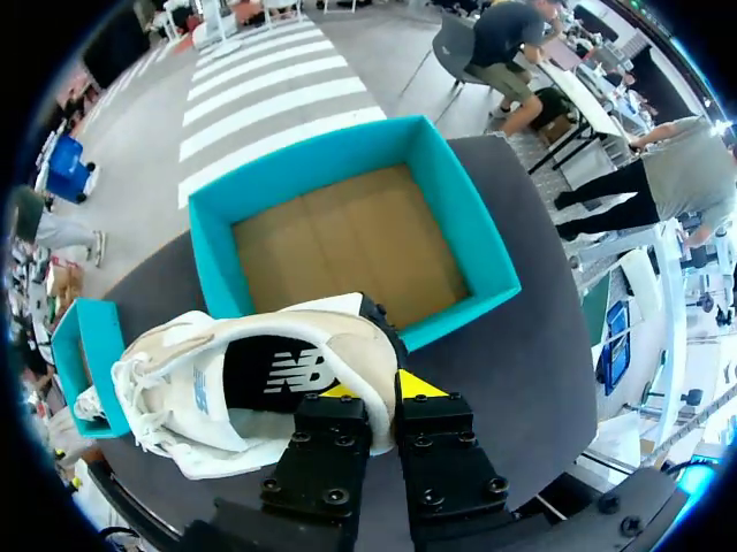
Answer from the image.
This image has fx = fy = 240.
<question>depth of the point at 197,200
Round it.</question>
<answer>Close to 25 cm.</answer>
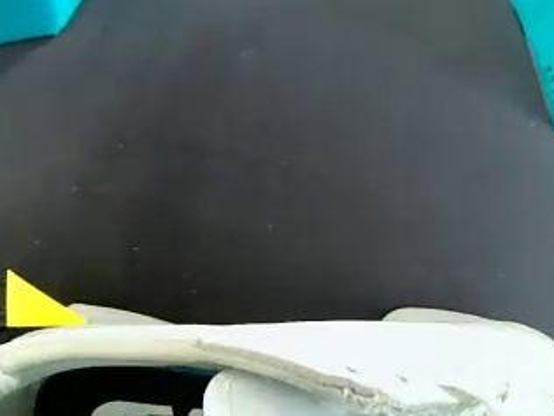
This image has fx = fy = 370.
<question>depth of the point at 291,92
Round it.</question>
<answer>Close to 22 cm.</answer>
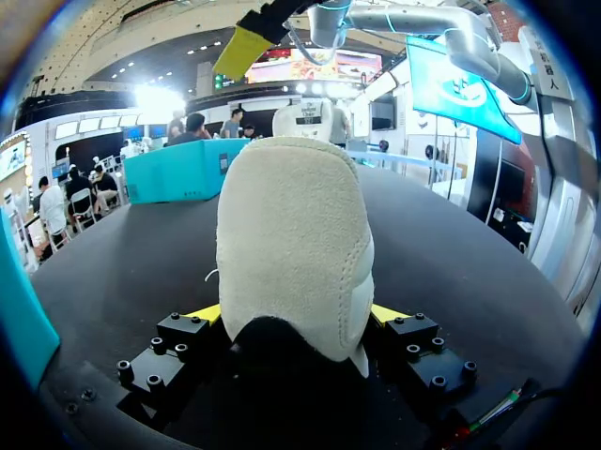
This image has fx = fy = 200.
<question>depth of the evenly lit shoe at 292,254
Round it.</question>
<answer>Close to 5 cm.</answer>
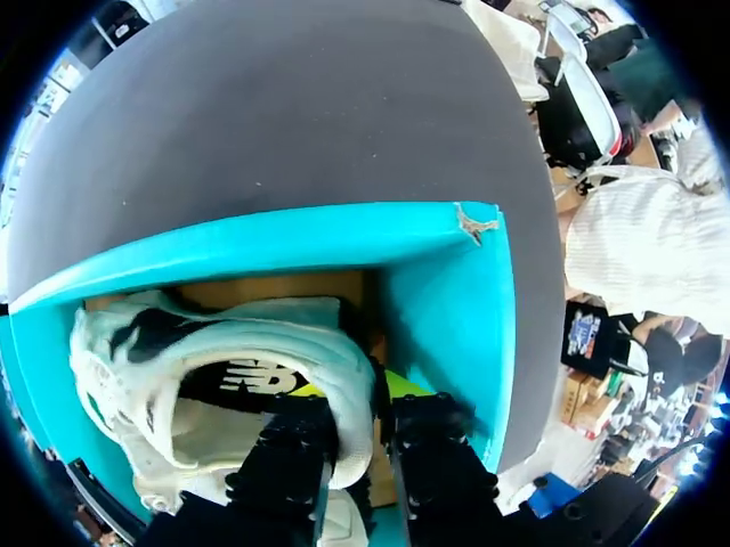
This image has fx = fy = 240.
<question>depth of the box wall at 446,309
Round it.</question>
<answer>Close to 8 cm.</answer>
